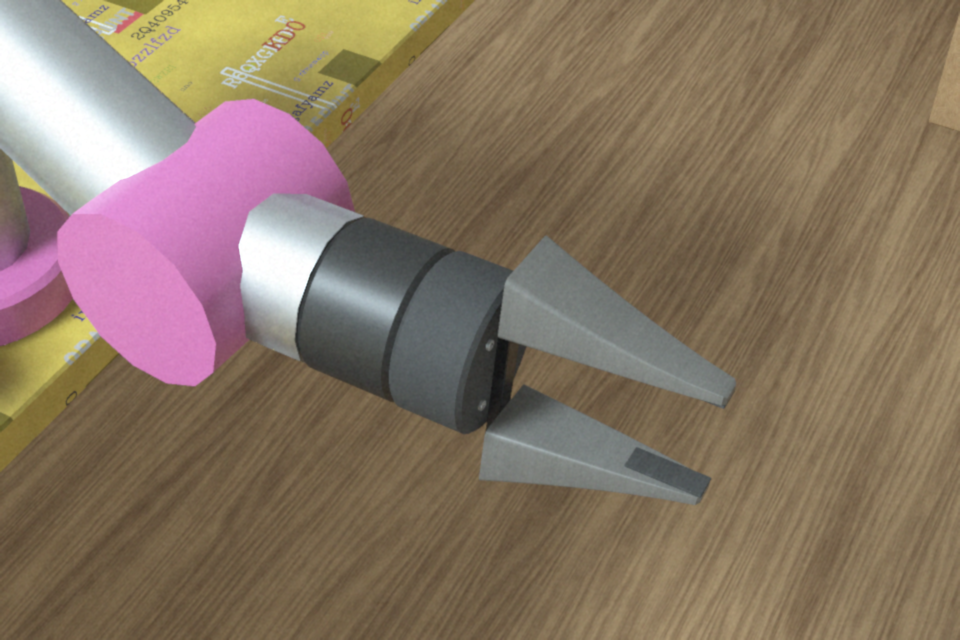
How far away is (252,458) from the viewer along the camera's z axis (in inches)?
70.48

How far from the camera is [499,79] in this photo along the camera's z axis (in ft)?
7.778

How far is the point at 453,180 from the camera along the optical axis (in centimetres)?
218.3

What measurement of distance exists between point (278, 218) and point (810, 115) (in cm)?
179.6

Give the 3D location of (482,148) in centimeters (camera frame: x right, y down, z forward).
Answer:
(0.4, -26.0, 224.0)

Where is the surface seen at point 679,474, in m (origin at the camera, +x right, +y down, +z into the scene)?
(0.085, 0.066, 0.634)

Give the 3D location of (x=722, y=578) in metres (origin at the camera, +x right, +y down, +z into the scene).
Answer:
(0.275, 0.293, 1.677)

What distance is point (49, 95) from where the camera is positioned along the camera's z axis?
2.219 feet

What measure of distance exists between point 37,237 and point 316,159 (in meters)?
0.287

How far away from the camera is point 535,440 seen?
644 mm

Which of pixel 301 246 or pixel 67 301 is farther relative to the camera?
pixel 67 301

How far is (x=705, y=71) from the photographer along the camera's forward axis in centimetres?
239.9

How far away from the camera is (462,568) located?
1.680 m

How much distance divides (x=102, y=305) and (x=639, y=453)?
0.254m

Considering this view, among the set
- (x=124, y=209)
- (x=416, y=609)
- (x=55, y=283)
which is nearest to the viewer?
(x=124, y=209)

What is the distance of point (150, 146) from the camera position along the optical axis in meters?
0.668

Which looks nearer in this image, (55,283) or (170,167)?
(170,167)

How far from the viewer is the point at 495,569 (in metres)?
1.680

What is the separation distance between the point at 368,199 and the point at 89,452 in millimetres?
580

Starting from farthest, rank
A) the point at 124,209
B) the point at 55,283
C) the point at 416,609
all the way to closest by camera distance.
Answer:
1. the point at 416,609
2. the point at 55,283
3. the point at 124,209

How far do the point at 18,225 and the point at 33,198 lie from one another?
53mm

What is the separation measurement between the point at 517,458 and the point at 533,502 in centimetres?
111.5
